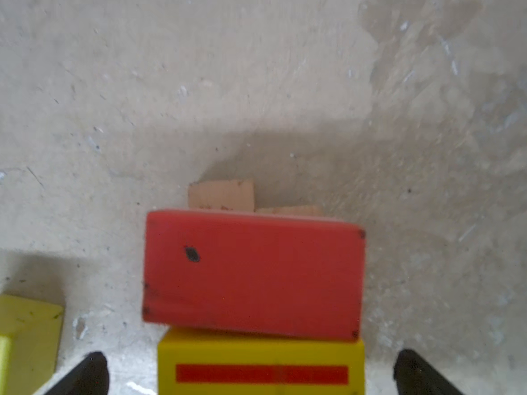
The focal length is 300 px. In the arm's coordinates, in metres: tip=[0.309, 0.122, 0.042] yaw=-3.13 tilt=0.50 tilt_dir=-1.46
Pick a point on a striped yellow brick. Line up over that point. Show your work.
Striped yellow brick: pixel (262, 392)
Where the gripper would land: (245, 371)
Offset right in the picture ≈ 0.005 m
Offset up in the picture ≈ 0.001 m
Picture right, in the arm's axes = (cos(yaw), sin(yaw)) = (cos(-3.13), sin(-3.13)) = (-1.000, -0.012)
Picture up, in the arm's axes = (-sin(yaw), cos(yaw)) = (0.012, -1.000)
Move = offset right · picture right + offset up · picture up = 0.005 · (-1.000, -0.012) + 0.001 · (0.012, -1.000) = (-0.005, -0.001) m
Target = tip + move = (0.309, 0.122) + (-0.005, -0.001) = (0.304, 0.121) m
Distance to move = √((-0.005)² + (-0.001)²) = 0.005 m
Lined up before the move (within 0.02 m)? 0.005 < 0.02, so yes
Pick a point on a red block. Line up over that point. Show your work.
Red block: pixel (253, 272)
Where the gripper would land: (245, 371)
Offset right in the picture ≈ 0.003 m
Offset up in the picture ≈ 0.032 m
Picture right, in the arm's axes = (cos(yaw), sin(yaw)) = (cos(-3.13), sin(-3.13)) = (-1.000, -0.012)
Picture up, in the arm's axes = (-sin(yaw), cos(yaw)) = (0.012, -1.000)
Move = offset right · picture right + offset up · picture up = 0.003 · (-1.000, -0.012) + 0.032 · (0.012, -1.000) = (-0.003, -0.032) m
Target = tip + move = (0.309, 0.122) + (-0.003, -0.032) = (0.306, 0.090) m
Distance to move = √((-0.003)² + (-0.032)²) = 0.032 m
Lined up before the move (within 0.02 m)? 0.032 ≥ 0.02, so no
